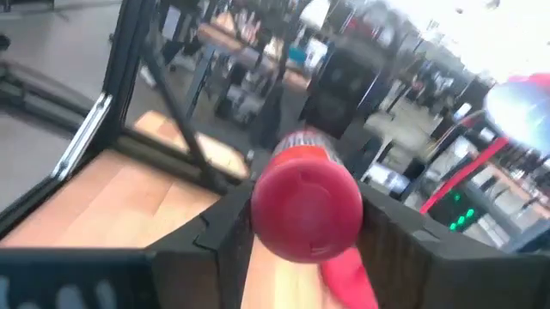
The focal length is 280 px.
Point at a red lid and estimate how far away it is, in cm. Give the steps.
Position in the image: (306, 204)
Edge pixels: (251, 209), (362, 209)
Size in pixels = 362 − 251 = 111 px
Physical size ≈ 3.4 cm
Depth = focal length × physical size / size in pixels = 280 × 3.4 / 111 = 8.6 cm
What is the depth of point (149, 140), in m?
0.581
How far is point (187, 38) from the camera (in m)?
1.742
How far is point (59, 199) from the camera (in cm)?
41.2
